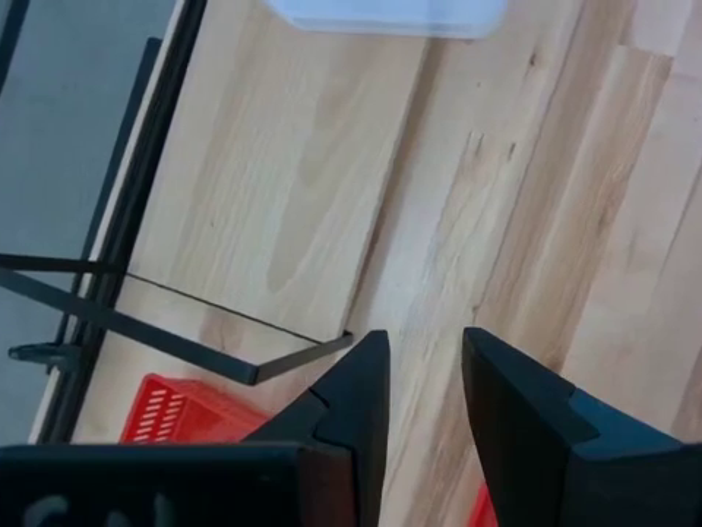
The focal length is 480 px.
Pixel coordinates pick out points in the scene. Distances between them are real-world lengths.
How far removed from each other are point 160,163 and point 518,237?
308 mm

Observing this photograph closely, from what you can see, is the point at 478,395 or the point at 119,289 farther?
the point at 119,289

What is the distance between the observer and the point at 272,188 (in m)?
0.39

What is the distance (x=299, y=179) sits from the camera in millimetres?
381

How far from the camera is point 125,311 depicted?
1.540 ft

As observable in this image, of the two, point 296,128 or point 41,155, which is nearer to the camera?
point 296,128

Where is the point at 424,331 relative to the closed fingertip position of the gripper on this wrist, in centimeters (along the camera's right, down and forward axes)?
(4.5, 3.7, 28.5)

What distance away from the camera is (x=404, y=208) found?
15.89 inches

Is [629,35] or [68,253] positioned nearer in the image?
[629,35]

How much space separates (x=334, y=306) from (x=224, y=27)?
0.837ft

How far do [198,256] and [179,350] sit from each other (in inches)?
5.35

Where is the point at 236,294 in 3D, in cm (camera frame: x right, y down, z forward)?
(-9.2, 2.6, 39.0)

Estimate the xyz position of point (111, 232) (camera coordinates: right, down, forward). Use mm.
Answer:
(-224, -30, 458)

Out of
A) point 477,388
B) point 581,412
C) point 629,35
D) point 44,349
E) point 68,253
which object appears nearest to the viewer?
point 581,412

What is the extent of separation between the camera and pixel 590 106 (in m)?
0.37

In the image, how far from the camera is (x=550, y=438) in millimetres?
60

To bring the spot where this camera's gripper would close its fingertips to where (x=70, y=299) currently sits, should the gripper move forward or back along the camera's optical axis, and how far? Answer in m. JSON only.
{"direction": "forward", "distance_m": 0.203}

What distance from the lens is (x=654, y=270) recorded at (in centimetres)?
34.8

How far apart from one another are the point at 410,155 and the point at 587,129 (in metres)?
0.14

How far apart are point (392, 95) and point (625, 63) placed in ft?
0.61

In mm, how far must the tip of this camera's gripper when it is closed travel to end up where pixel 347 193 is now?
272

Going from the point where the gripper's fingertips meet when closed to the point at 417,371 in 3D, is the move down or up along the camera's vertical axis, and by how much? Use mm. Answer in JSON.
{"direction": "down", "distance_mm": 70}

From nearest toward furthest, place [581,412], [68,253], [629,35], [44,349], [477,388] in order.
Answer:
[581,412] → [477,388] → [629,35] → [44,349] → [68,253]

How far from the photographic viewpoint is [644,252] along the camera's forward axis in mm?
350

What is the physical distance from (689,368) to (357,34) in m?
0.36

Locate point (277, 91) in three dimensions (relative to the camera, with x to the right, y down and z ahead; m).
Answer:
(-0.060, -0.140, 0.391)

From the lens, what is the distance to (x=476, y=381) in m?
0.09
